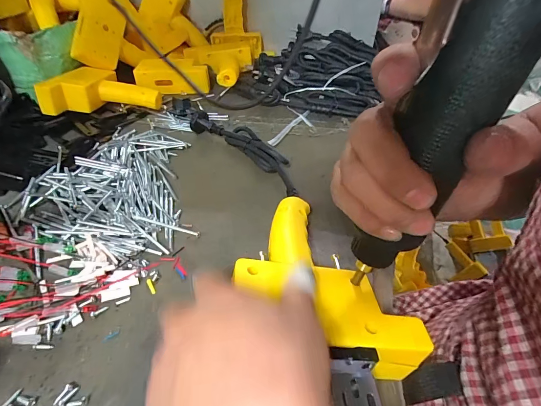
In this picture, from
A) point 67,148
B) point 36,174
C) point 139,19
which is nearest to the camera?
point 36,174

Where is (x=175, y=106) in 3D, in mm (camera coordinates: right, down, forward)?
(-150, -153, 477)

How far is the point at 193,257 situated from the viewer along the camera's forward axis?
0.942 ft

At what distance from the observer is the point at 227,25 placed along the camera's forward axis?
0.580 meters

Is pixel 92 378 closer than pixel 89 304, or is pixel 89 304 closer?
pixel 92 378

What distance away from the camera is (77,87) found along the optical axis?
0.448 meters

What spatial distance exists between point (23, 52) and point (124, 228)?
14.21 inches

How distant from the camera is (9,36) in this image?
429 millimetres

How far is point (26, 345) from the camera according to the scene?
0.229 m

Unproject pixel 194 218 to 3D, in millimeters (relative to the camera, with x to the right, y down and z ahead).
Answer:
(-82, 17, 323)

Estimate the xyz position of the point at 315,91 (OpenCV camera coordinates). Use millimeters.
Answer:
(74, -182, 500)

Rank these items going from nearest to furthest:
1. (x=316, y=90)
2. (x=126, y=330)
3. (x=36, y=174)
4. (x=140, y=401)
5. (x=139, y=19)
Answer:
(x=140, y=401)
(x=126, y=330)
(x=36, y=174)
(x=316, y=90)
(x=139, y=19)

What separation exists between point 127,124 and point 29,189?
16.0 centimetres

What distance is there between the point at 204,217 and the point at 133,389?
0.163 metres

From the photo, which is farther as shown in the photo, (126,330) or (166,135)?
(166,135)

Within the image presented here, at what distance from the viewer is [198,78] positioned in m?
0.524

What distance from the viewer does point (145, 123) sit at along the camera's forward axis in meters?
0.465

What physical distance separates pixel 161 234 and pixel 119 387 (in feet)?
0.451

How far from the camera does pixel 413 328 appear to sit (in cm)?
20.0

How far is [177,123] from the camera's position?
0.463m

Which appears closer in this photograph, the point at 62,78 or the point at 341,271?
the point at 341,271

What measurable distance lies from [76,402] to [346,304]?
7.65 inches

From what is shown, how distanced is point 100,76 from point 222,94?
0.210 meters
